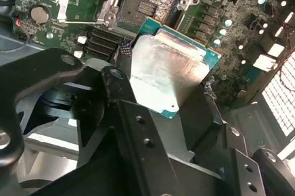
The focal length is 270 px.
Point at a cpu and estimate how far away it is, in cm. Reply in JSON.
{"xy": [168, 69], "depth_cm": 14.4}
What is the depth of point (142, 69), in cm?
14.5
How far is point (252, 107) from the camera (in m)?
0.320
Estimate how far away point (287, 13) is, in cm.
29.4
